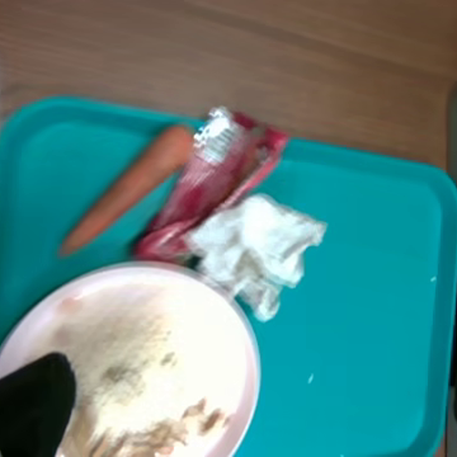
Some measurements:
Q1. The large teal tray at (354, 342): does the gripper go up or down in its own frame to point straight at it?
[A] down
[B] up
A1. [A]

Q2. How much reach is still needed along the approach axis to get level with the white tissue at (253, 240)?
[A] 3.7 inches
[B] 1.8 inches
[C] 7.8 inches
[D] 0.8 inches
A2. [C]

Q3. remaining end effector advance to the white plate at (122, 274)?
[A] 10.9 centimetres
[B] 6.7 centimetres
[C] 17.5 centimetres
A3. [C]

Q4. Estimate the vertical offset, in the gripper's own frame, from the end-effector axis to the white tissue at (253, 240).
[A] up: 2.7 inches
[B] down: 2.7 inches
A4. [B]

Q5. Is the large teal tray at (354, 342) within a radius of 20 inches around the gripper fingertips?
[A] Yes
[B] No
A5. [A]

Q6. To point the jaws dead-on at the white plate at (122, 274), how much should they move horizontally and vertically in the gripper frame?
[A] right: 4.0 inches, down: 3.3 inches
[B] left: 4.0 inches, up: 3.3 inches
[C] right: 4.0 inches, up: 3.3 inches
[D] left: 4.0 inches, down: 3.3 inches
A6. [D]

